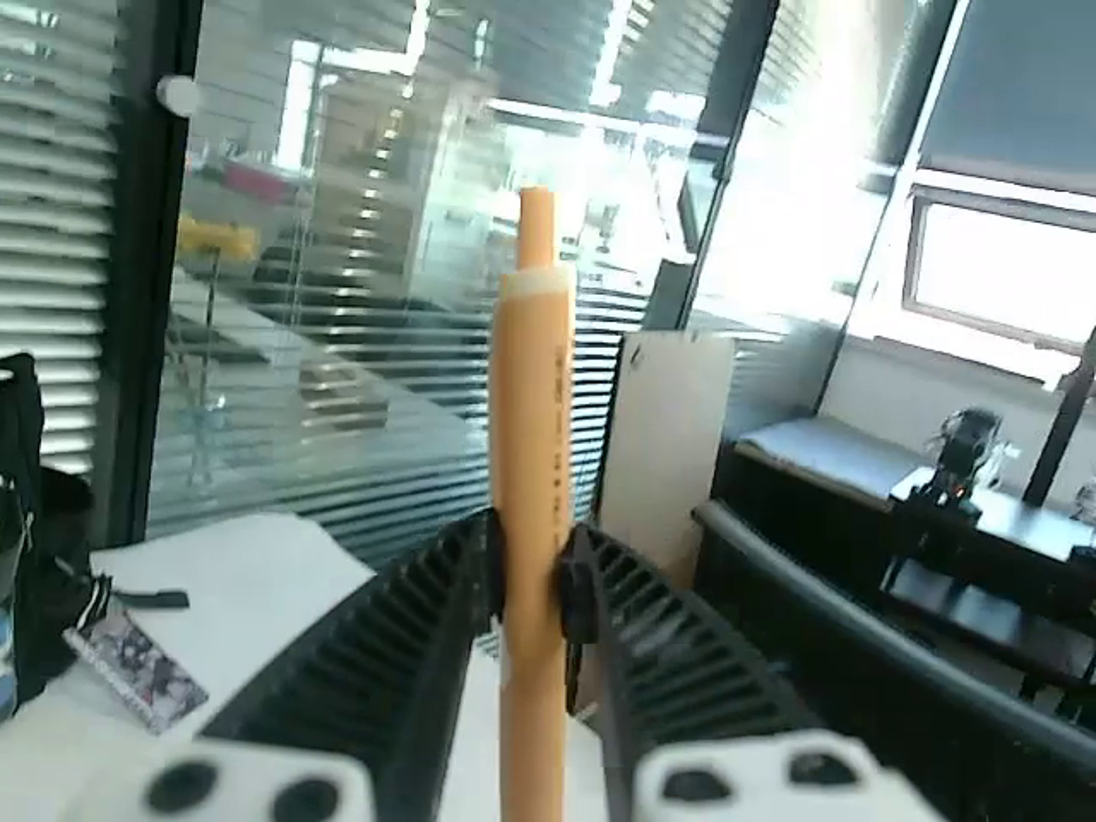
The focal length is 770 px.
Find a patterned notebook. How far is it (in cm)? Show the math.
Location: (139, 665)
Edges: (93, 623), (182, 717)
Apparent size = √((182 − 93)² + (717 − 623)²) = 129 px
True size ≈ 10.2 cm
Depth = focal length × true size / apparent size = 770 × 10.2 / 129 = 60.9 cm
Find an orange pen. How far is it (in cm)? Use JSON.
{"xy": [533, 446], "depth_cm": 12.0}
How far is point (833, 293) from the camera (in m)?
2.028
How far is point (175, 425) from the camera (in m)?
0.788
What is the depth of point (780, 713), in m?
0.085
